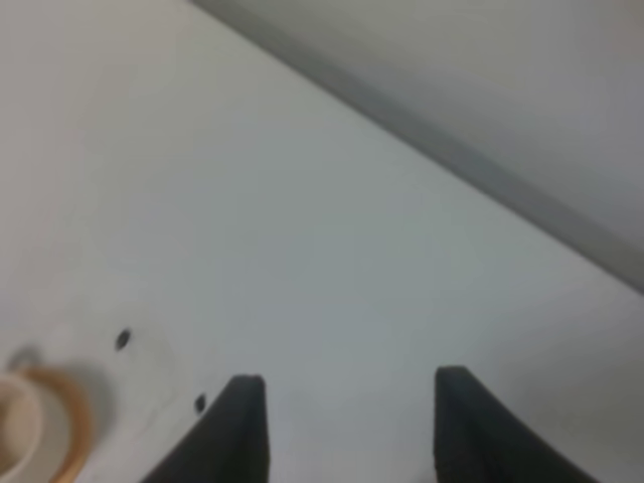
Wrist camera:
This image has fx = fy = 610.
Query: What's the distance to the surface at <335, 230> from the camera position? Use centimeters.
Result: 37.0 cm.
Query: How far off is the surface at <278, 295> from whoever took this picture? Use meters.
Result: 0.352 m.
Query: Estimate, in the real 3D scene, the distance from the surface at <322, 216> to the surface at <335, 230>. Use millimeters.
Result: 13 mm.
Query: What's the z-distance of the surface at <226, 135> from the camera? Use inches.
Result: 15.8 in.
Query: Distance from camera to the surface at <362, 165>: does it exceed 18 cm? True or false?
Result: True.
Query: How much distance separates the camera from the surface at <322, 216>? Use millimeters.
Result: 375 mm.
